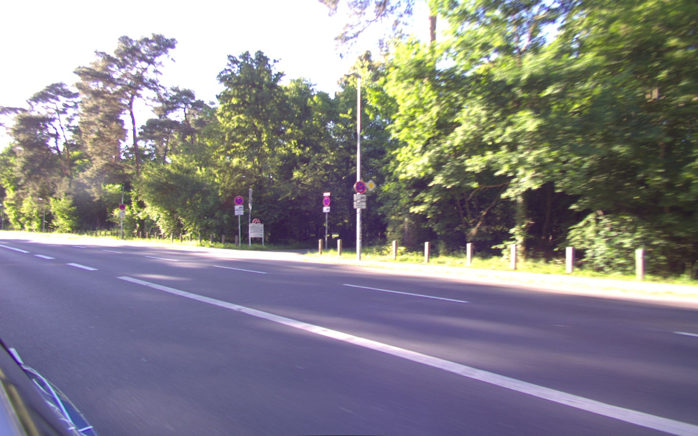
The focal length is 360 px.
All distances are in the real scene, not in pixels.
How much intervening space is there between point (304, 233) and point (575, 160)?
26821mm

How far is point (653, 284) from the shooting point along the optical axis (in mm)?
9634

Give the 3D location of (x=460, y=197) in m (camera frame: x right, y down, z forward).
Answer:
(5.21, -0.82, 16.13)

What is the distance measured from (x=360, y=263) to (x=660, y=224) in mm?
10105

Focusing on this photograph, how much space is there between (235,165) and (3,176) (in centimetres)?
7750

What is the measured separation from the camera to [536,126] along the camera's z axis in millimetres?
9681

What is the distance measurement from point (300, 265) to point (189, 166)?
950 inches

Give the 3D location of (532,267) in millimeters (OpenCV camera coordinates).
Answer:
(6775, 1761, 13010)

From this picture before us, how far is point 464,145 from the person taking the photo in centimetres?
1358

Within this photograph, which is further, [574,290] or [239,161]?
[239,161]

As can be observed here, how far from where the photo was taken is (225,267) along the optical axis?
483 inches

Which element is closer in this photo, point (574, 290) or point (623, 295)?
point (623, 295)

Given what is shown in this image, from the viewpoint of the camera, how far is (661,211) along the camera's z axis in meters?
12.8

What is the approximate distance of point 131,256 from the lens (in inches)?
660

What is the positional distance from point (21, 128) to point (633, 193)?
63255mm

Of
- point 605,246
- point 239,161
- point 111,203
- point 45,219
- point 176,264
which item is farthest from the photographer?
point 45,219

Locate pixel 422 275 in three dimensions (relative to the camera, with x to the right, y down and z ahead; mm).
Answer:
(2198, 1600, 10103)

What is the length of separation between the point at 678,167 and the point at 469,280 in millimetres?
7421

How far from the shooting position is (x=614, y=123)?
10.6 metres

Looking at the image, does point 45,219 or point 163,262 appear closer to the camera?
point 163,262

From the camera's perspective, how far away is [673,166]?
10.7 meters

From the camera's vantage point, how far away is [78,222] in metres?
50.8

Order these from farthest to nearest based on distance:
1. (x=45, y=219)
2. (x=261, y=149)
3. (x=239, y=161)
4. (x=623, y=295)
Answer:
(x=45, y=219) → (x=261, y=149) → (x=239, y=161) → (x=623, y=295)
